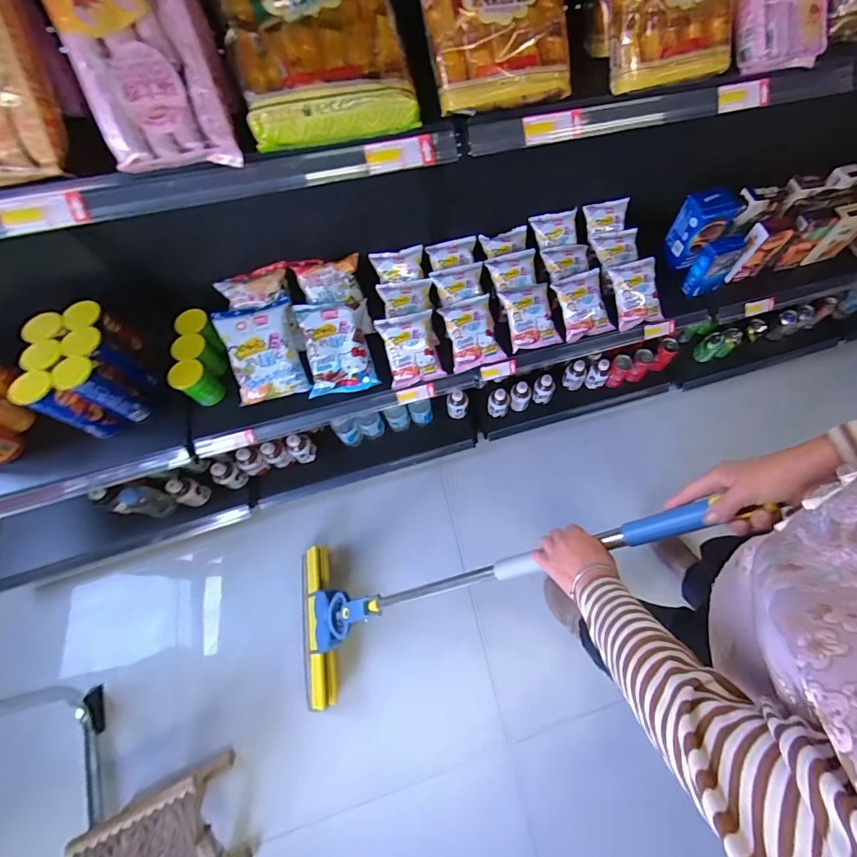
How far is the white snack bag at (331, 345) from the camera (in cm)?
102.9
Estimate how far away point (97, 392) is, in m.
0.87
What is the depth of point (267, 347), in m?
0.98
